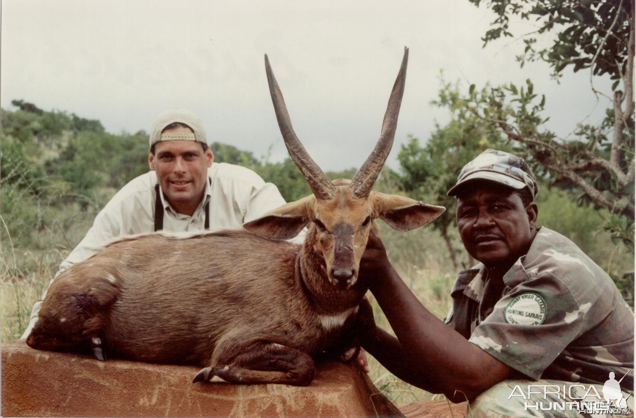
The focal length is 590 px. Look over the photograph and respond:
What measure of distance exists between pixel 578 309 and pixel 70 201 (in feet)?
39.3

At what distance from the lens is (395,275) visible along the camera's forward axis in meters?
3.62

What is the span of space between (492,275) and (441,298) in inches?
158

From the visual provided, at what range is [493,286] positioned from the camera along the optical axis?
4.17 meters

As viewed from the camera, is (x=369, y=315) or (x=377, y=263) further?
(x=369, y=315)

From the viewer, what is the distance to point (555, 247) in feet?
12.2

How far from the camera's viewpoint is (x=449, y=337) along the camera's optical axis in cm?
346

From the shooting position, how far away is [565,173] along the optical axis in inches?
240

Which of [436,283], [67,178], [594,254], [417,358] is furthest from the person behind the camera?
[67,178]

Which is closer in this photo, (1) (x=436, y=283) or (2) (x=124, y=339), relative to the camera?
(2) (x=124, y=339)

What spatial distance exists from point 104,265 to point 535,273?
2.89 m

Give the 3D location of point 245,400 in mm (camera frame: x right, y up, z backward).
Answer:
(-437, -1150, -3568)

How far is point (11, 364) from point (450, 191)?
10.5ft

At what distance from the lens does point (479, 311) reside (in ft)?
14.0

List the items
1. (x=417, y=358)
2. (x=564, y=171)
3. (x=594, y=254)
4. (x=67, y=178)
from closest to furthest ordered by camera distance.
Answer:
(x=417, y=358) < (x=564, y=171) < (x=594, y=254) < (x=67, y=178)

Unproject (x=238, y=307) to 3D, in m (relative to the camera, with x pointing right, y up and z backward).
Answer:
(-0.53, -0.66, -3.97)

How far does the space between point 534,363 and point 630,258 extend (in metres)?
4.44

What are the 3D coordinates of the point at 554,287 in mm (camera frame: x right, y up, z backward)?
(1376, -457, -3459)

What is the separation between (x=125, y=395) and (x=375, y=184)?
23.7 feet

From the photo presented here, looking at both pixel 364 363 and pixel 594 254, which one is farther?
pixel 594 254

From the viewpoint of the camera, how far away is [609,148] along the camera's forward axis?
6141 millimetres

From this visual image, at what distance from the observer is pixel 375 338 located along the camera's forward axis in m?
4.37

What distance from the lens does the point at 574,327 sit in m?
3.44
